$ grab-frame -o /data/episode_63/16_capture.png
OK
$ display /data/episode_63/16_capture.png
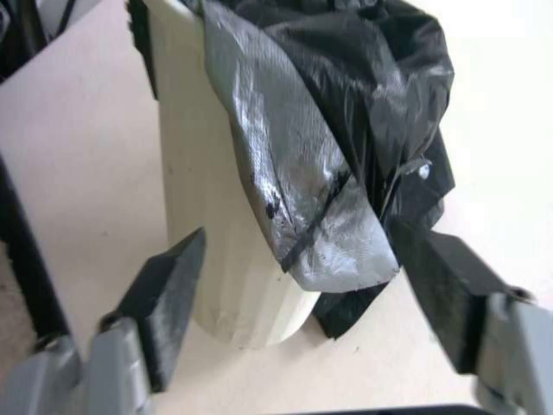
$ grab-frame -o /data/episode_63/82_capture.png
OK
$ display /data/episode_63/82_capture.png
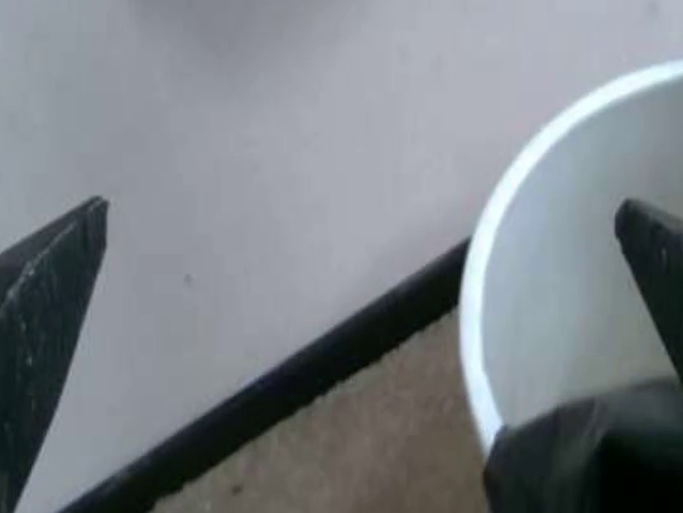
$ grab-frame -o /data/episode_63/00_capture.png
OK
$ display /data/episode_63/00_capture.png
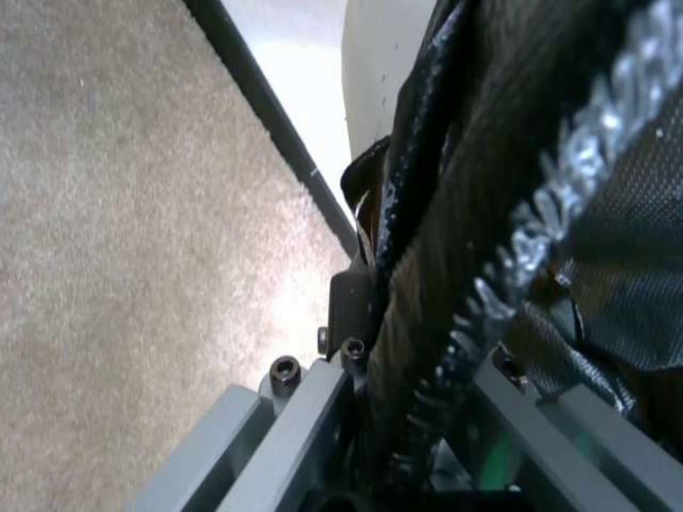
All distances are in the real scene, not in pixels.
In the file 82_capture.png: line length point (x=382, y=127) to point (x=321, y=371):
0.202 m
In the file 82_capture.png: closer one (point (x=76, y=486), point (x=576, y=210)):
point (x=576, y=210)
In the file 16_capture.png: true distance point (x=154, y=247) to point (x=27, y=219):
0.297 m
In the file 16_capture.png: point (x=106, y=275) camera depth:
0.555 m
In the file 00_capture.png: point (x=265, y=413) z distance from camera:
0.087 m
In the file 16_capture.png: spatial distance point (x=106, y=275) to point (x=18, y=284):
0.156 m
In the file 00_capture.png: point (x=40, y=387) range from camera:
0.350 m
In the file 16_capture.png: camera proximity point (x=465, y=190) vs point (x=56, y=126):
point (x=465, y=190)
